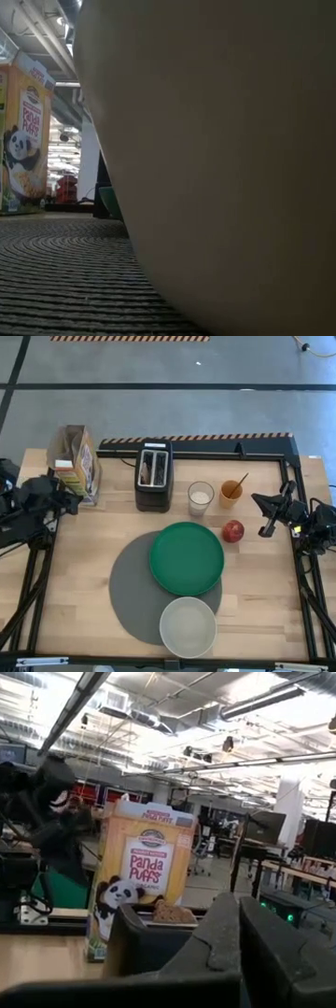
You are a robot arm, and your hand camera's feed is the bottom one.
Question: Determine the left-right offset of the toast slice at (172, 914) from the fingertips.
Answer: 57 mm left

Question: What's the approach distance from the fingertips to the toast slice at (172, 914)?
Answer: 297 mm

